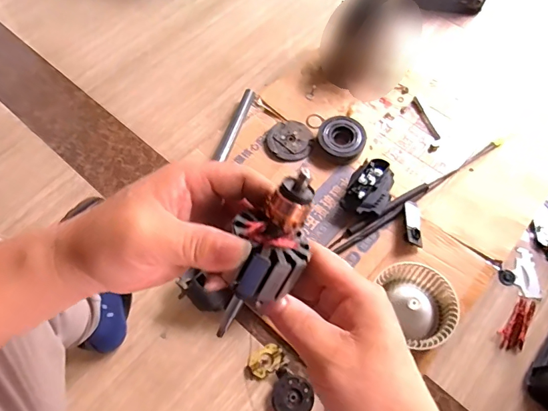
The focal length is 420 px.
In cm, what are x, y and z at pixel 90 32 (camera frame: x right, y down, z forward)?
(-50.0, -47.3, 113.7)

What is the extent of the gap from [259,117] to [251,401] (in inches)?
23.49

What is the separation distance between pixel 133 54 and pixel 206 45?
0.19m

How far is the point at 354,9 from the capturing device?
94.3 cm

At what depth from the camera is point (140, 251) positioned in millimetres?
219

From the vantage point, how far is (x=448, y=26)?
1.13m

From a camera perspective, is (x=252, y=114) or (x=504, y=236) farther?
(x=252, y=114)

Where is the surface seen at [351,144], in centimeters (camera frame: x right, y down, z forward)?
(16.7, -13.2, 90.2)

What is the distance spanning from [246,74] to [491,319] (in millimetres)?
768

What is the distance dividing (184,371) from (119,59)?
795 mm

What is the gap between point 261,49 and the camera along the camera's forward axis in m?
1.09

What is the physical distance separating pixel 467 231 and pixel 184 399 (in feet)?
2.02

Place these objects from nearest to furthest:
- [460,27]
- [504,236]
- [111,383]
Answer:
[111,383], [504,236], [460,27]

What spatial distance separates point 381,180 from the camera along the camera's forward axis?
32.73 inches

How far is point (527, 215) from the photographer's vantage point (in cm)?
82.5

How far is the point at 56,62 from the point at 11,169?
1.145 feet

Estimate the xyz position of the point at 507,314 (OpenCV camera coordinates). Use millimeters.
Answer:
(432, 202, 771)

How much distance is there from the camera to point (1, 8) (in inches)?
48.26

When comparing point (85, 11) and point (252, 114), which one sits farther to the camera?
point (85, 11)

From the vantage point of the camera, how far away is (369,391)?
0.748ft

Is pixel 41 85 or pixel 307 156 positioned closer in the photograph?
pixel 307 156

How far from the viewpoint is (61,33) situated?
1148mm

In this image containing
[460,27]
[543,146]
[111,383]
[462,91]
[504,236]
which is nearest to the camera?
[111,383]
